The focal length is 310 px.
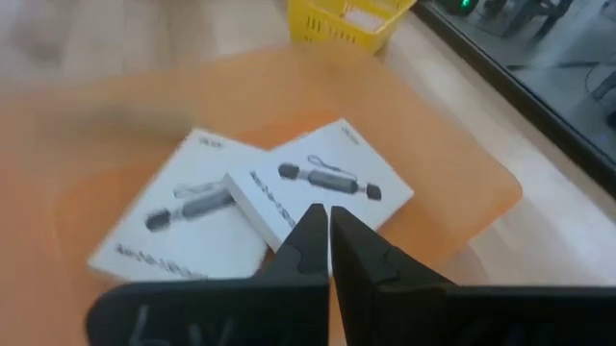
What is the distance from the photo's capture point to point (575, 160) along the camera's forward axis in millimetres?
337

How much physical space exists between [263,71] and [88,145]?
176 mm

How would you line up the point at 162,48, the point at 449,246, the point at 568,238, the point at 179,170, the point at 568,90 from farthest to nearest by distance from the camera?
1. the point at 568,90
2. the point at 162,48
3. the point at 568,238
4. the point at 449,246
5. the point at 179,170

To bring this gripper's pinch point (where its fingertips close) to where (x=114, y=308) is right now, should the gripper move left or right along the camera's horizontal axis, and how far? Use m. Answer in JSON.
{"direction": "left", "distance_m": 0.032}

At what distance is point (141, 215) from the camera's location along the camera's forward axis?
18.5cm

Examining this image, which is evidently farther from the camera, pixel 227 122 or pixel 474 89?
pixel 474 89

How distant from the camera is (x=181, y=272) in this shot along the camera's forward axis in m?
0.170

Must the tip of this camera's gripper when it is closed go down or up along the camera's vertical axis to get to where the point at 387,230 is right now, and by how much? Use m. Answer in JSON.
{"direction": "down", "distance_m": 0.025}

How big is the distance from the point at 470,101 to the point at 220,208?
0.326m

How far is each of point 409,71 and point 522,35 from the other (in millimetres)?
3399

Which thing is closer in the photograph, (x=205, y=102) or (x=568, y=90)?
(x=205, y=102)

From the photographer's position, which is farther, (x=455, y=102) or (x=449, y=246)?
(x=455, y=102)

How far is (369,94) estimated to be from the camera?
0.341 metres

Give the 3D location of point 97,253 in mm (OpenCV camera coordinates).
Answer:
(-113, 44, 167)

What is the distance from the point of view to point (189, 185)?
20.4cm

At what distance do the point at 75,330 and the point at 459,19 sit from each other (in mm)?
3485

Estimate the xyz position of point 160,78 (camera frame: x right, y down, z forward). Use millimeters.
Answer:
(-137, -87, 291)

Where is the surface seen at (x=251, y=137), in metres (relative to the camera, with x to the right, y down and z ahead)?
(-0.047, -0.029, 0.265)

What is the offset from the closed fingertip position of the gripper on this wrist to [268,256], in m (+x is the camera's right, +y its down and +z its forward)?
(-0.034, 0.033, 0.083)

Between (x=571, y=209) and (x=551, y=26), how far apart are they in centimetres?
396.2

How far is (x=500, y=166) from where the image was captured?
12.16 inches

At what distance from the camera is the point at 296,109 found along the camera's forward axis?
30.0 cm

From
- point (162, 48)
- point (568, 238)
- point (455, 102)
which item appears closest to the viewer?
point (568, 238)

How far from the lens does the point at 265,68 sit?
332mm

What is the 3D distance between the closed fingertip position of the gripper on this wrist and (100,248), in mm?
139

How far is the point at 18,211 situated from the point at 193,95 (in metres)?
0.153

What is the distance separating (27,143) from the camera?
219 millimetres
